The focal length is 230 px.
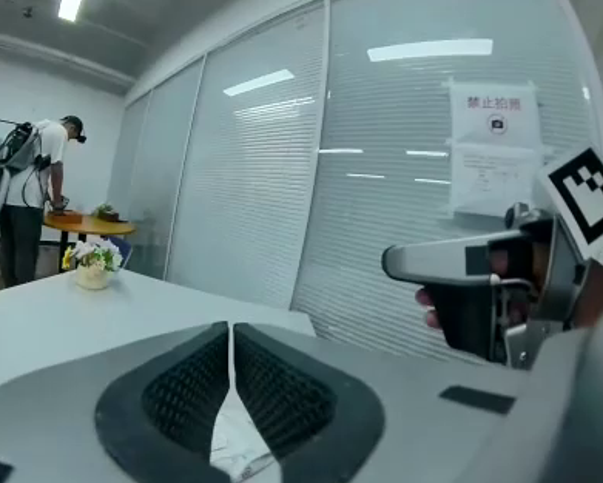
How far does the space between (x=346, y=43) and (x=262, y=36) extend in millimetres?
784

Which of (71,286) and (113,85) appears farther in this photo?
(113,85)

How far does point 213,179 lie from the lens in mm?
1597

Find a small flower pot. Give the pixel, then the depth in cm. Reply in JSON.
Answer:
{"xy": [93, 263], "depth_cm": 59.6}

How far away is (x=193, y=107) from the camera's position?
178.3 cm

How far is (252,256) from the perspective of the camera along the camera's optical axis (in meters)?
1.383

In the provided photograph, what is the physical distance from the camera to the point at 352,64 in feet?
3.409

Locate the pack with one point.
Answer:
(233, 445)

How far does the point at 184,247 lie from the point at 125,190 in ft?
6.390

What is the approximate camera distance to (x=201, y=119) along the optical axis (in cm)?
171.9

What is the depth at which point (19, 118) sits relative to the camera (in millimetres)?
1646

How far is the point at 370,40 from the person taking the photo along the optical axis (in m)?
0.975

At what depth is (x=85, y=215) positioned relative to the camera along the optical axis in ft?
6.762

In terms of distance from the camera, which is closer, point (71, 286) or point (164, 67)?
point (71, 286)

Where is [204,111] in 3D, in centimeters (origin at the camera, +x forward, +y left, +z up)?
(170.4, 80.3, 113.3)

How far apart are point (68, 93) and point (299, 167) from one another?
4754mm

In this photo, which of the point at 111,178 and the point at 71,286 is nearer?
the point at 71,286

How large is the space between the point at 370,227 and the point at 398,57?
0.811 metres

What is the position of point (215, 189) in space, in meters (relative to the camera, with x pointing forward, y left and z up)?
(1.580, 0.617, 0.378)
